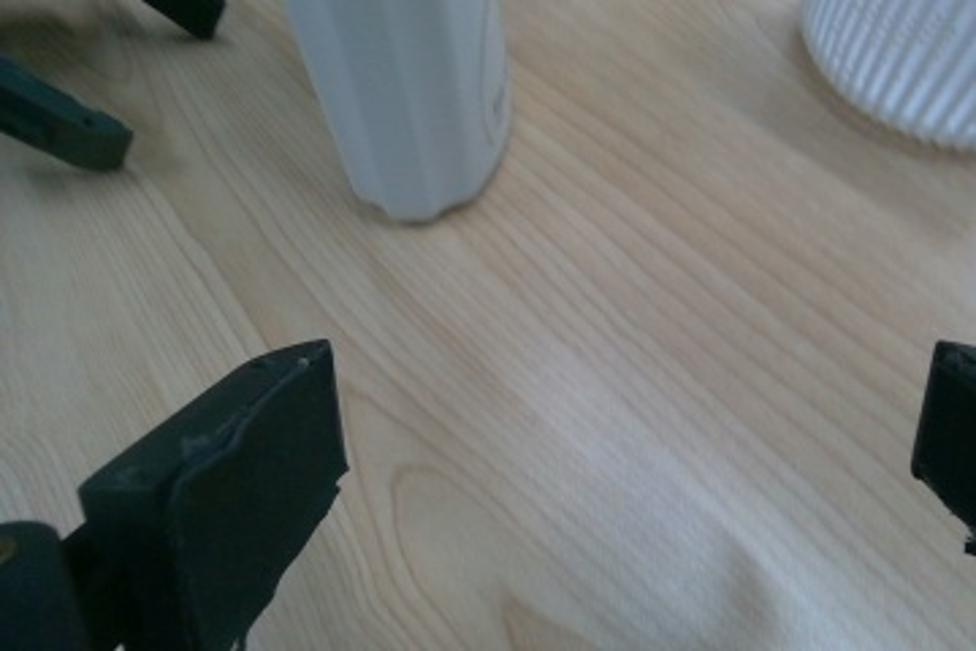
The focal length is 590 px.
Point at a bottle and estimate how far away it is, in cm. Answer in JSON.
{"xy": [405, 58], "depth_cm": 15.7}
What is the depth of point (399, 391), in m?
0.162
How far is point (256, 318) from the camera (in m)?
0.175
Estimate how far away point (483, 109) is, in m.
0.186
